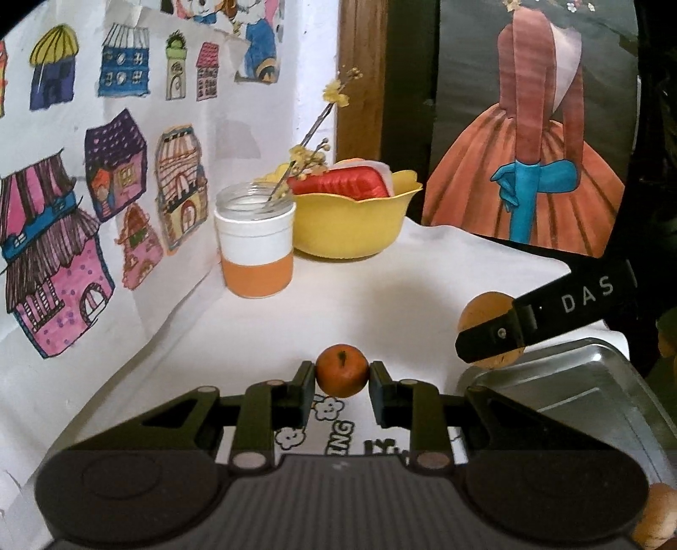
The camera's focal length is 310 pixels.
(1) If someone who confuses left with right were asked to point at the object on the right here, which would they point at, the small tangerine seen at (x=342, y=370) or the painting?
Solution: The small tangerine.
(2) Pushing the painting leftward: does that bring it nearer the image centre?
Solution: Yes.
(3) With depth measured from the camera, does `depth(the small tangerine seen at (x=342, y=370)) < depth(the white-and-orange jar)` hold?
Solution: Yes.
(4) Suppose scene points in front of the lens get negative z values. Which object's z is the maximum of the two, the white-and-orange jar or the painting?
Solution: The white-and-orange jar.
